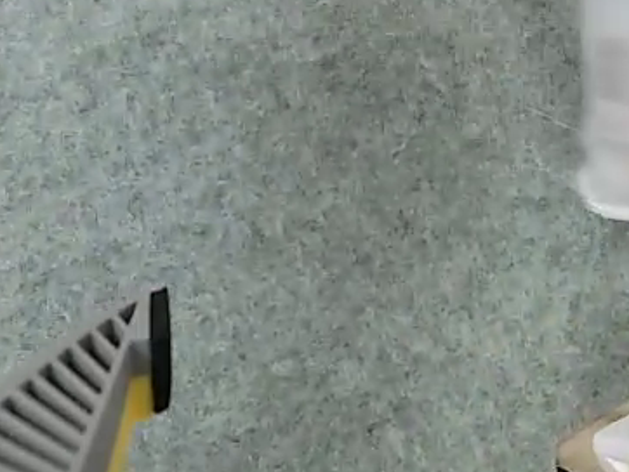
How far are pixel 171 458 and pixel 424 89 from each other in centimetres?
17.9

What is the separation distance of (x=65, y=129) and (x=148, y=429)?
0.118 meters

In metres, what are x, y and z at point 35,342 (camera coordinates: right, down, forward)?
(-0.102, 0.040, 0.284)

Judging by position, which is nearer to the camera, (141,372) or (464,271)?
(141,372)

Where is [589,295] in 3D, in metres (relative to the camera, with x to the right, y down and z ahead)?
(0.109, 0.023, 0.341)

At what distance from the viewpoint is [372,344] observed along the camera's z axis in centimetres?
31.8

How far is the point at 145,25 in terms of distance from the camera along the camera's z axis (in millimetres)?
308

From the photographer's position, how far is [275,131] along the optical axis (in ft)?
1.041

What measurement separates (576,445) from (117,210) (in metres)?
0.199

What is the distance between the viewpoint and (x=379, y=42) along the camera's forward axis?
332 mm

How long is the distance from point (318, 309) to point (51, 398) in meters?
0.218

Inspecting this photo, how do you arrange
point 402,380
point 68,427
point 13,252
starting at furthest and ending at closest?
point 402,380 → point 13,252 → point 68,427

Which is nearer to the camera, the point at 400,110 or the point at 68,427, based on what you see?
the point at 68,427

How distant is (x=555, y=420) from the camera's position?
33.2 cm

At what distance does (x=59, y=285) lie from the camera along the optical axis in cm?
28.9

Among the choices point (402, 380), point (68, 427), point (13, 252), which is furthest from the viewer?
point (402, 380)

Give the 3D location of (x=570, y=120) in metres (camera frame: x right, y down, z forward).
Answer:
(0.106, -0.049, 0.350)

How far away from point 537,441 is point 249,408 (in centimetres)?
11.4

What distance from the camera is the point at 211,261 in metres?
0.305

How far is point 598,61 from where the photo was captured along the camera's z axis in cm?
35.7

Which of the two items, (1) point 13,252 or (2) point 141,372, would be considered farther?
(1) point 13,252

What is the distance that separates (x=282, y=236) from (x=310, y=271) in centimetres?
1.7

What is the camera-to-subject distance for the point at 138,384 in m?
0.113
